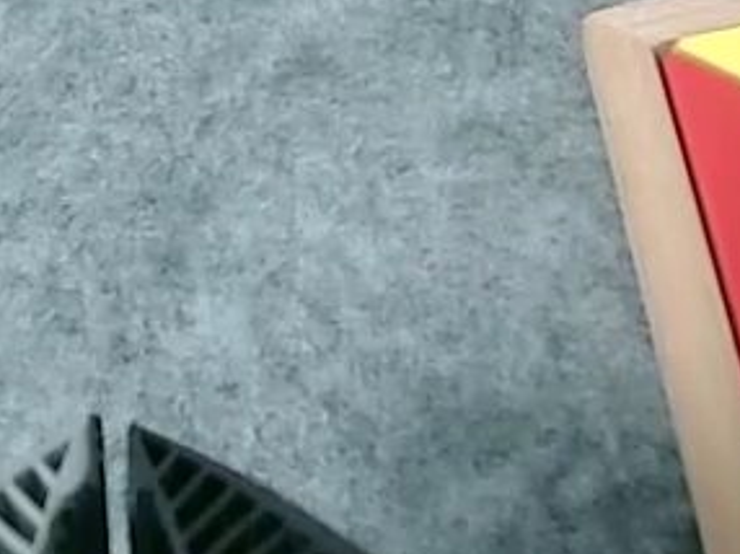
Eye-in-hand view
Taking depth into account, the spot at pixel (58, 166) and the spot at pixel (358, 210) are 6.0 cm apart.
A straight line from the spot at pixel (461, 511) to the spot at pixel (24, 394) would be 7.8 cm long.
From where the picture was taken, the spot at pixel (84, 117) is about 21.8 cm away.
Looking at the spot at pixel (650, 428) and the spot at pixel (252, 40), the one further back is the spot at pixel (252, 40).
Between the spot at pixel (461, 511) and the spot at pixel (58, 166), the one that lies farther from the camera is the spot at pixel (58, 166).
From where the picture was taken, the spot at pixel (358, 210) is about 19.7 cm away.
The scene depth at the spot at pixel (24, 394) is 19.8 cm.
The actual distance between the spot at pixel (650, 428) and the spot at pixel (84, 117) is close to 11.7 cm.
